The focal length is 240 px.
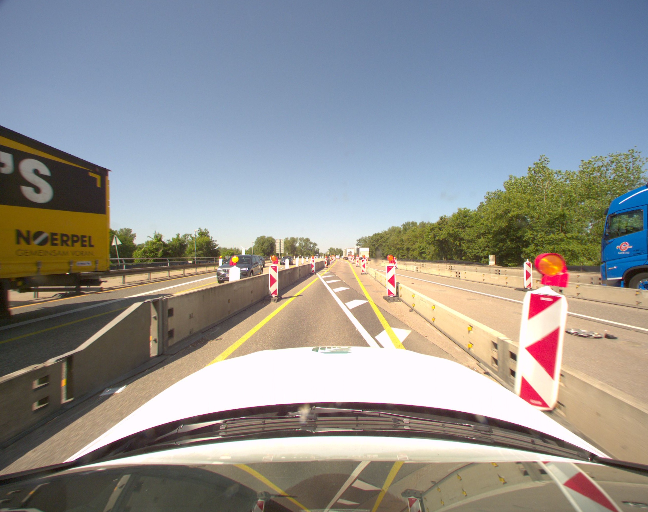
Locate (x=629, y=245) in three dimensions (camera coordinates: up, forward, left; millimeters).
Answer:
(290, 7737, -9619)

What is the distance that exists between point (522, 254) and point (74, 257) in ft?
123

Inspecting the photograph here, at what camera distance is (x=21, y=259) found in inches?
198

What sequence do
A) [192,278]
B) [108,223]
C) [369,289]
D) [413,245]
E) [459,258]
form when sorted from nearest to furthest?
[108,223] < [369,289] < [192,278] < [459,258] < [413,245]

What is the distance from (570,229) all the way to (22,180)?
36425 millimetres

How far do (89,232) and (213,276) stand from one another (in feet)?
39.6

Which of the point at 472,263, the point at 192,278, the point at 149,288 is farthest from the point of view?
the point at 472,263

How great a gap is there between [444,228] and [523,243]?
1555 cm

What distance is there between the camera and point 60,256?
576 cm

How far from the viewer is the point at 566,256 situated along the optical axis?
23187 millimetres

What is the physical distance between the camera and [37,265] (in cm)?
530

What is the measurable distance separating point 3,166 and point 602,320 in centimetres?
1289

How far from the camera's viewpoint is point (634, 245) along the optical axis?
7.62 meters

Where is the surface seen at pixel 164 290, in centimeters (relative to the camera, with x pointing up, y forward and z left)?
(-158, 1084, 734)

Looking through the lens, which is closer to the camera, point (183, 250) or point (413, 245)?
point (183, 250)

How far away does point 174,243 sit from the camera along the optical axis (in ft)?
84.3

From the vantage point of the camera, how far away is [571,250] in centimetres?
2347

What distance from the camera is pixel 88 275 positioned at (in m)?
7.16

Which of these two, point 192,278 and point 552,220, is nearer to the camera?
point 192,278

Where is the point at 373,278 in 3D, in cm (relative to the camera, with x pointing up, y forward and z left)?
(-155, 1596, -299)

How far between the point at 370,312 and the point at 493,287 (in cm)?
809

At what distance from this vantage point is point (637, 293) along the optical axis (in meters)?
6.71
